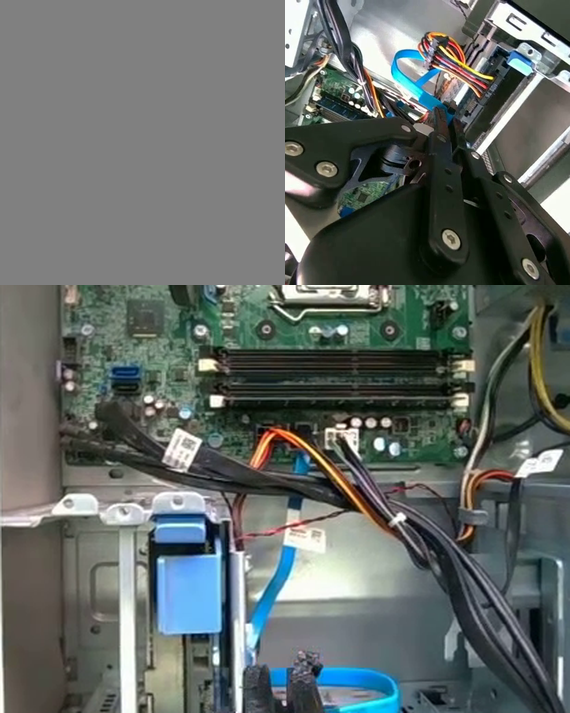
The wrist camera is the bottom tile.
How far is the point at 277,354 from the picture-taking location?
12.29 inches

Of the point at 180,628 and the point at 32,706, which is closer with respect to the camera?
the point at 180,628

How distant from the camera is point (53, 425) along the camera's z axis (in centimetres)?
29.3

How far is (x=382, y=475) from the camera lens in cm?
33.9

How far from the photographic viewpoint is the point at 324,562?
0.35 metres

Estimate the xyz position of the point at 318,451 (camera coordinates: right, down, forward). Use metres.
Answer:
(0.017, -0.024, 0.279)

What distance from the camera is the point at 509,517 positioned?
10.80 inches

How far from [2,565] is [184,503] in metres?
0.06

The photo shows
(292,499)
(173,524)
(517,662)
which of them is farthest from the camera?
(292,499)

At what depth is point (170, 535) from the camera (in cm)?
17.5

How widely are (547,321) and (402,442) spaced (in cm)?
12.6

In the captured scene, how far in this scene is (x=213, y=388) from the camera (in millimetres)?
298

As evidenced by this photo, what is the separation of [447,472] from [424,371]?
0.213ft

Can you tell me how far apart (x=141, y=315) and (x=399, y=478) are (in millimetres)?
183

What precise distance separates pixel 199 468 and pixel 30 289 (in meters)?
0.12

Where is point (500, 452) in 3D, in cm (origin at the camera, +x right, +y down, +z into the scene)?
(13.5, -2.9, 35.0)

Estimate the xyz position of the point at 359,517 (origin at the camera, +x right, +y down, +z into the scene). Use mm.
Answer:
(47, 11, 349)

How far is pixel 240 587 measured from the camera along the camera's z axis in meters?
0.19

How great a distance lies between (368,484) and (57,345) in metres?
0.19

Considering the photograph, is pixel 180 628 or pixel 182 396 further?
pixel 182 396

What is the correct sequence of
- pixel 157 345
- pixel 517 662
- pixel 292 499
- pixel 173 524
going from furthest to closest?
pixel 157 345 > pixel 292 499 > pixel 517 662 > pixel 173 524

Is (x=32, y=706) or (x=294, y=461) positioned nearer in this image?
(x=32, y=706)

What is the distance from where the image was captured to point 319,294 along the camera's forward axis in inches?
12.47
